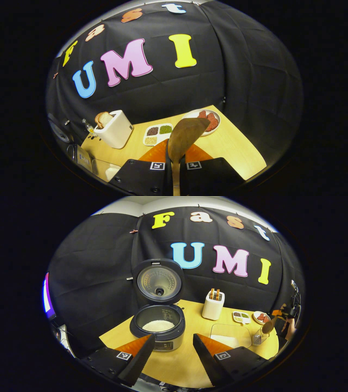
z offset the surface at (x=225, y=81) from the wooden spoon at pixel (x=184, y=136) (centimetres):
64.8
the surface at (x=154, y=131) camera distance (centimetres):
45.3
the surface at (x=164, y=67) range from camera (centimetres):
59.0
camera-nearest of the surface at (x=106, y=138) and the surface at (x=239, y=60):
surface at (x=106, y=138)
